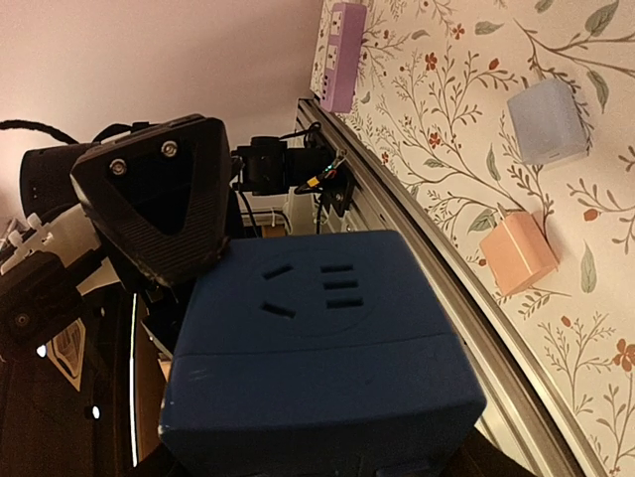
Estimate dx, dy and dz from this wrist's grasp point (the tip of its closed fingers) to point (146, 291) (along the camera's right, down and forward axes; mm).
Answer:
(-93, -23, 71)

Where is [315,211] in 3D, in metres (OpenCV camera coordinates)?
(-0.007, -0.048, 0.630)

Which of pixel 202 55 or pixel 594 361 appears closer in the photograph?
pixel 594 361

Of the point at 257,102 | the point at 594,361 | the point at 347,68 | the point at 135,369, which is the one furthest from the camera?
the point at 135,369

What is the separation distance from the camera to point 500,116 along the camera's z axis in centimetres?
21.6

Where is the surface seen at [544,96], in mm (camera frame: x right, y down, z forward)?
(129, -80, 153)

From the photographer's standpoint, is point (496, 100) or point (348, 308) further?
point (496, 100)

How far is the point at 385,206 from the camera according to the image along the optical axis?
39.7 cm

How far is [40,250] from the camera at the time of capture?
0.415 feet

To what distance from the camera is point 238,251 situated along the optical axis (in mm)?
88

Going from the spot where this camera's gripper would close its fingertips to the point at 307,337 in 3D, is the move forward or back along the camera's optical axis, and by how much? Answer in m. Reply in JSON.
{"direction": "back", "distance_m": 0.031}

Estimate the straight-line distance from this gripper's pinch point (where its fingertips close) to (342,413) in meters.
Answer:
0.05

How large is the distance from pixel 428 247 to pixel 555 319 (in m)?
0.15

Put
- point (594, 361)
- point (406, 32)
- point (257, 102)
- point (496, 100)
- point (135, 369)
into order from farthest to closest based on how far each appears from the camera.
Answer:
point (135, 369) > point (257, 102) > point (406, 32) > point (496, 100) > point (594, 361)

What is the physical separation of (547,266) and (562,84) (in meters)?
0.11

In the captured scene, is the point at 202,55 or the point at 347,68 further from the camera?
the point at 202,55

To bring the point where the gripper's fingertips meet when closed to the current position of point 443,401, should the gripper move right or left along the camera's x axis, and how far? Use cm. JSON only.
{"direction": "right", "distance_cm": 2.0}

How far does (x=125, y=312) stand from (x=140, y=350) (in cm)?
53.8

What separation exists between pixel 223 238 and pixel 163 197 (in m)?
0.05

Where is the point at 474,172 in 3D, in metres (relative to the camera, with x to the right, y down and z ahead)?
(0.126, -0.052, 0.251)

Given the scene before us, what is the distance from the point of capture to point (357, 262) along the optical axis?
0.08 m

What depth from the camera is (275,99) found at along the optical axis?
65.6 cm

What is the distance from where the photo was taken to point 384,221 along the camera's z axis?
15.76 inches

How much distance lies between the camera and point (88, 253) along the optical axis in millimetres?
144

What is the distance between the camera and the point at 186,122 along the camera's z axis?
13.1 cm

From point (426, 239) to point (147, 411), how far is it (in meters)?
4.76

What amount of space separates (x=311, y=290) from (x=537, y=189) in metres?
0.20
